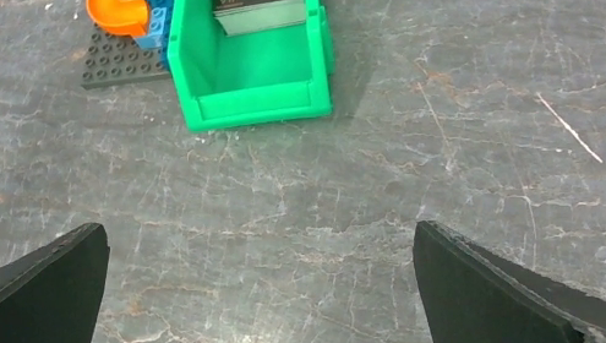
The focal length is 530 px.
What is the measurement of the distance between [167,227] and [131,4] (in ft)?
0.72

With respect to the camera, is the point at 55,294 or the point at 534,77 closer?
the point at 55,294

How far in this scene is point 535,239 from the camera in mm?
371

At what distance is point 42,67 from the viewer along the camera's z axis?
54.2 centimetres

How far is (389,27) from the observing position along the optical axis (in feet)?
1.54

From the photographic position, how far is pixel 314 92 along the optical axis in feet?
1.33

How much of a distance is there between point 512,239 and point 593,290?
56mm

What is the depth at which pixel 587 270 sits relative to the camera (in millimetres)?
356

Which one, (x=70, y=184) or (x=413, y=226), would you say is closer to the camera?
(x=413, y=226)

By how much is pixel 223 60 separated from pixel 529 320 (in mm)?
436

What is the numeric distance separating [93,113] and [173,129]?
0.304 ft

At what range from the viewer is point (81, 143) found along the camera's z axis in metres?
0.49

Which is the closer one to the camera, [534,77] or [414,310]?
[414,310]

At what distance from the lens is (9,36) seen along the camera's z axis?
1.891 feet

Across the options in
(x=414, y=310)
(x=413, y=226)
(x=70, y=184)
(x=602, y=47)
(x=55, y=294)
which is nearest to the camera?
(x=55, y=294)

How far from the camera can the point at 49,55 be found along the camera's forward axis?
548 mm

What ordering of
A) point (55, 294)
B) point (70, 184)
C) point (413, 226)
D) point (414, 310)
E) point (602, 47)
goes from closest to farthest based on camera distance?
1. point (55, 294)
2. point (414, 310)
3. point (413, 226)
4. point (602, 47)
5. point (70, 184)

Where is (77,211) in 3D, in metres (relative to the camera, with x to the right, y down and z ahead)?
(-0.201, 0.035, 0.457)

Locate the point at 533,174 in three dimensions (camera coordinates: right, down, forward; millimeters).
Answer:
(164, 2, 390)

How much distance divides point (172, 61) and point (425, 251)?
1.036 ft

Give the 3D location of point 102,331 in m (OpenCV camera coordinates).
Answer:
(-0.158, 0.126, 0.405)

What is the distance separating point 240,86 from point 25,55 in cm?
26.6

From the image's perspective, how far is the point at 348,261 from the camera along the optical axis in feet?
1.28
